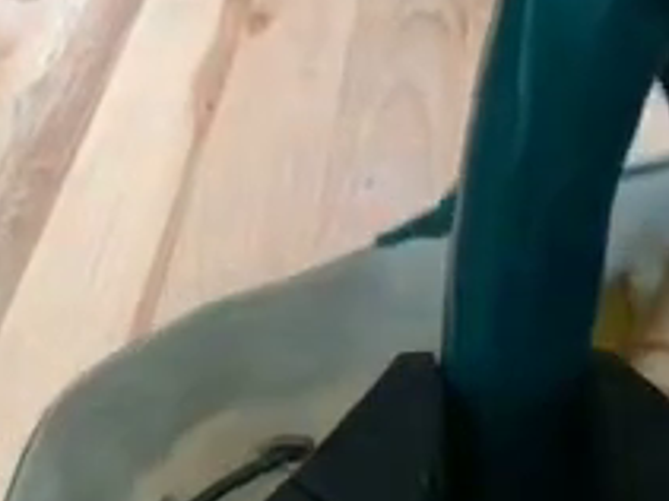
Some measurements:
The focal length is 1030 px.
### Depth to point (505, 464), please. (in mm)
Roughly 94 millimeters.

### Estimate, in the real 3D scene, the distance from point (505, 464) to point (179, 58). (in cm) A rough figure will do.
Roughly 34 centimeters in a straight line.

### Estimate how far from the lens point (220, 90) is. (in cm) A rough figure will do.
I'd say 40 centimeters.

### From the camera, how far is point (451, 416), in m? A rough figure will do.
0.10 meters or so.

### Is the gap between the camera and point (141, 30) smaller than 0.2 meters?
no

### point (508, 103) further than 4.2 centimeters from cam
yes

